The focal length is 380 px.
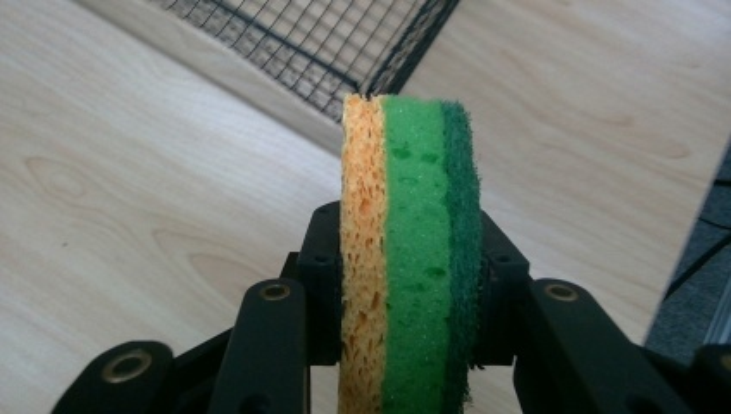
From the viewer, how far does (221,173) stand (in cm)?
24.0

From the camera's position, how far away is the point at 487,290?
75mm

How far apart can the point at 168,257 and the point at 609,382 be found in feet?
0.780

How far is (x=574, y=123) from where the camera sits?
248 millimetres

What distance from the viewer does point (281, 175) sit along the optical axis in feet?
0.789

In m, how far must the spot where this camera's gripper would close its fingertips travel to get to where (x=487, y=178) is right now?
0.149

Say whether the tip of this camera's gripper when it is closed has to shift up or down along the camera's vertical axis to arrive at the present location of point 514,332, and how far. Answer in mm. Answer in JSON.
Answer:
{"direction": "down", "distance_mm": 18}

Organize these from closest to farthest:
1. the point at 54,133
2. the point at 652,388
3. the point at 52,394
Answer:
the point at 652,388 < the point at 52,394 < the point at 54,133

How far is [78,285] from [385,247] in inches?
9.46

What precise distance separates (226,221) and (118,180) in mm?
76

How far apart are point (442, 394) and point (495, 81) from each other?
23.0cm

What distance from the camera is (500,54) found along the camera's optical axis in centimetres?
25.6

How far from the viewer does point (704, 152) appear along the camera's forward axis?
24.6cm

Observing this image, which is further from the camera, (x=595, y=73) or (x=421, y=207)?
(x=595, y=73)

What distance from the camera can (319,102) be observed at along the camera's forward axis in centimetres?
24.9

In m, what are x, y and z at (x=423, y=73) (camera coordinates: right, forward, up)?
(0.039, 0.253, 0.090)

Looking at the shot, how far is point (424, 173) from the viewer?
2.93 inches

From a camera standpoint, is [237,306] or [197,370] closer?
[197,370]

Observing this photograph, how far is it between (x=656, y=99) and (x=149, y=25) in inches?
13.81

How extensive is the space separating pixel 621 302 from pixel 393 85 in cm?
19.8

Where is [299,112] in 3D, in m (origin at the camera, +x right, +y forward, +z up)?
(-0.043, 0.248, 0.062)

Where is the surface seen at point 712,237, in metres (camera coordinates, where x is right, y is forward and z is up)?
(0.853, 0.912, -0.075)

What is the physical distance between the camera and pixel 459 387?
72 mm

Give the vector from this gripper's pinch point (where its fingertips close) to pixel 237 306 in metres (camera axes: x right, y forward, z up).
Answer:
(-0.086, 0.114, -0.054)

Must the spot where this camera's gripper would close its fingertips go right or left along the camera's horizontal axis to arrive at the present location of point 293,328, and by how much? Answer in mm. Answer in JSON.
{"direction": "left", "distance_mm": 20}

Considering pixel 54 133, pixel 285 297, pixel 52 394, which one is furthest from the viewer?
pixel 54 133

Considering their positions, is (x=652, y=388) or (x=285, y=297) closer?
(x=652, y=388)
